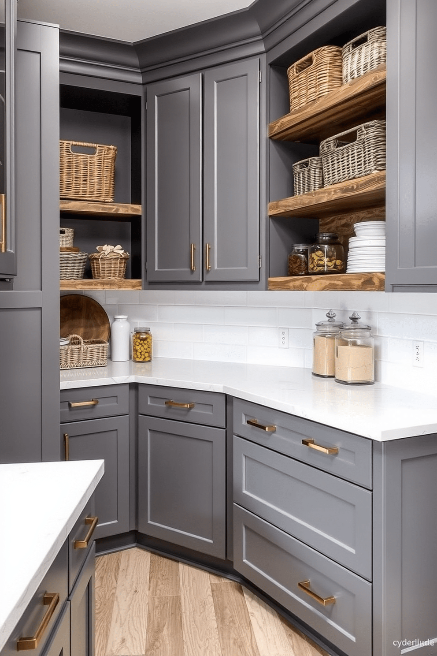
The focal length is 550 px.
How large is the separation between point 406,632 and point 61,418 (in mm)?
1689

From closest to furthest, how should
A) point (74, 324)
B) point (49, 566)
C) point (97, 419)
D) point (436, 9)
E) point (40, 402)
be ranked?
point (49, 566)
point (436, 9)
point (40, 402)
point (97, 419)
point (74, 324)

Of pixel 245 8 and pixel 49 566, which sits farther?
pixel 245 8

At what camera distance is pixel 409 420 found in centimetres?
179

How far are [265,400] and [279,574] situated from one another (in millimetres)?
684

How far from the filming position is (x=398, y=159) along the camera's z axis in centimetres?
188

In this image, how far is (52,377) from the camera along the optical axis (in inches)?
87.4

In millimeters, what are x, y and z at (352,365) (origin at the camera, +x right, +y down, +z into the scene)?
(579, 162, 2367)

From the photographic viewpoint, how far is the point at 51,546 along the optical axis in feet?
3.25

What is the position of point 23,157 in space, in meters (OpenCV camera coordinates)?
(-0.76, -0.66, 2.14)

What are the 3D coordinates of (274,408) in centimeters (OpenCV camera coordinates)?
(22, 31, 214)

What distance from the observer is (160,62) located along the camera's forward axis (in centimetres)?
279

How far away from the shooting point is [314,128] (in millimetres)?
2465

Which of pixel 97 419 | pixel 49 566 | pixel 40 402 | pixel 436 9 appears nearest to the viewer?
pixel 49 566

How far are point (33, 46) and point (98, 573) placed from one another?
7.51 ft

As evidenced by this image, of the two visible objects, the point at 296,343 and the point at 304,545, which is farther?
the point at 296,343

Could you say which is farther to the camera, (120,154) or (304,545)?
(120,154)

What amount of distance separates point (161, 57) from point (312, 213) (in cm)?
112

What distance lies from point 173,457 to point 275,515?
2.20ft

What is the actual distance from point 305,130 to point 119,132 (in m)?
1.23

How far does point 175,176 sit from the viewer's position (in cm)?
280

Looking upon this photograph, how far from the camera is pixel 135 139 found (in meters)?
3.19

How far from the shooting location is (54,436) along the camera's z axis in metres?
2.23
